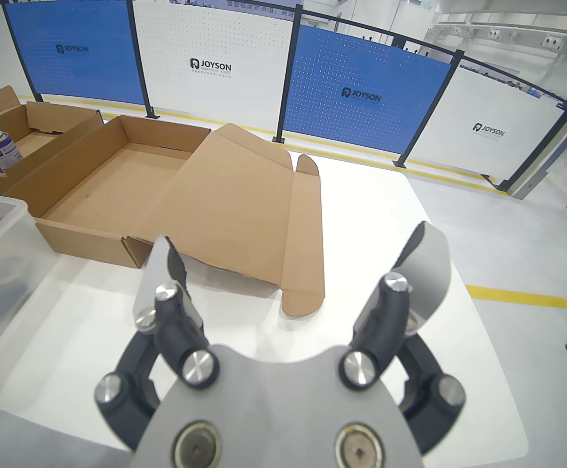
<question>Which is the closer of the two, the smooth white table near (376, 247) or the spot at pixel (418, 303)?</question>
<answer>The spot at pixel (418, 303).</answer>
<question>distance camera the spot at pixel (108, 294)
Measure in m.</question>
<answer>About 0.259 m.</answer>
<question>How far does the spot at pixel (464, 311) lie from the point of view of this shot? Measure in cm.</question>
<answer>About 32.7 cm.</answer>
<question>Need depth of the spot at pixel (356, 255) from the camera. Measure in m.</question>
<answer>About 0.371 m.</answer>
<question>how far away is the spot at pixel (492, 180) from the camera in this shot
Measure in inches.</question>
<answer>About 104.9 in.</answer>
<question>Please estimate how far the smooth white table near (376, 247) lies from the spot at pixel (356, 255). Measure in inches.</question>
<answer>About 2.0 in.</answer>
